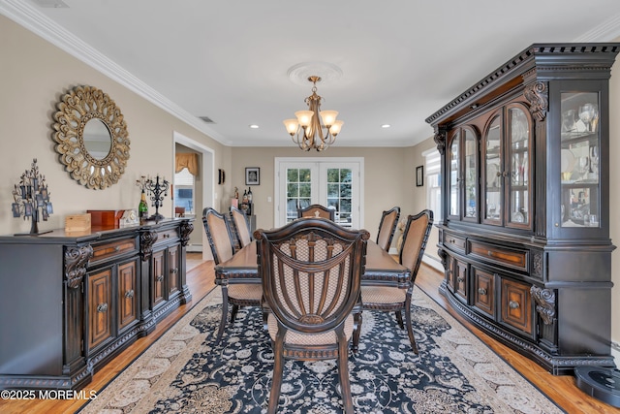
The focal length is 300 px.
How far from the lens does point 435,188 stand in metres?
5.36

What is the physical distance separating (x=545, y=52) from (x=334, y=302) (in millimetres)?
2102

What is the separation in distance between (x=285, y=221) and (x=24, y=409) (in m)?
4.95

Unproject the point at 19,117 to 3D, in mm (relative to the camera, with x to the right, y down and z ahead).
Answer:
(-1873, -575, 1960)

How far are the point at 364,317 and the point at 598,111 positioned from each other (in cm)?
244

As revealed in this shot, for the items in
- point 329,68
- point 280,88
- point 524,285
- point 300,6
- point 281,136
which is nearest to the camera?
point 300,6

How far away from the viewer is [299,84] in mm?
3143

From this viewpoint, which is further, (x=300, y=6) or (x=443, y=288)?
(x=443, y=288)

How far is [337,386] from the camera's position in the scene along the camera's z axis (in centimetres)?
188

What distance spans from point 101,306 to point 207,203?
11.3ft

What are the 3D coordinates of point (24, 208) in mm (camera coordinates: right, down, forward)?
(-1723, 12, 1834)

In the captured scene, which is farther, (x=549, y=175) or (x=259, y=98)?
(x=259, y=98)

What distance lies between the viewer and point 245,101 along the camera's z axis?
3.73 metres

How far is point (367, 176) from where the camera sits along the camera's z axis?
6418 millimetres

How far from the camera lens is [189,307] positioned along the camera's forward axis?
3289mm

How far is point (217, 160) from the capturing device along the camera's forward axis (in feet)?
19.0

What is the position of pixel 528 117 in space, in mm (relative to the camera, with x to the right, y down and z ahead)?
(1640, -669, 2279)

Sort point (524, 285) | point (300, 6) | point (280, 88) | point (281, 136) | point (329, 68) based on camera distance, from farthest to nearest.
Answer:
point (281, 136) → point (280, 88) → point (329, 68) → point (524, 285) → point (300, 6)

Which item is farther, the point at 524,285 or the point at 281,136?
the point at 281,136

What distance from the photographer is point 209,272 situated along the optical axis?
15.7 ft

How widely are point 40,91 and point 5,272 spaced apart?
48.2 inches

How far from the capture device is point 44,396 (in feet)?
5.84

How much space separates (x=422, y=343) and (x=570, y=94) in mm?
2099
